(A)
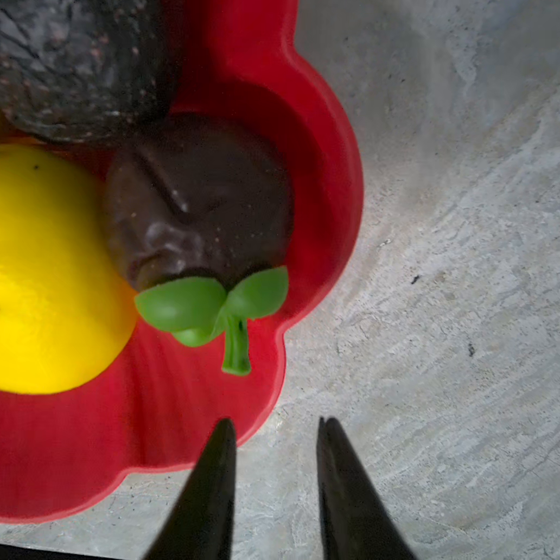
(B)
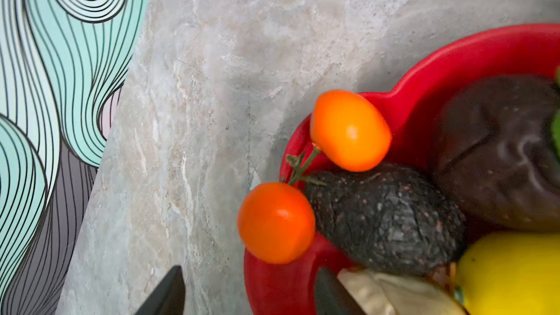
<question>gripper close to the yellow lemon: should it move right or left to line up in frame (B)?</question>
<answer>Right.</answer>
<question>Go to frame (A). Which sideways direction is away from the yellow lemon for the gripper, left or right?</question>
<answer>Right.</answer>
